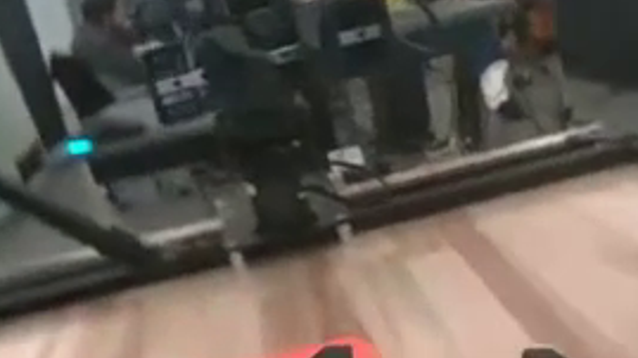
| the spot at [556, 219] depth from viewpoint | 26.4 inches |
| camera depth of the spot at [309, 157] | 30.2 inches |
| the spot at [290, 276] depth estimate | 27.1 inches |
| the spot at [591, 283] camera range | 21.0 inches |
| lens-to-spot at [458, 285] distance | 22.8 inches |
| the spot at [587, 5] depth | 149.7 inches |
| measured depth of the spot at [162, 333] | 24.7 inches |
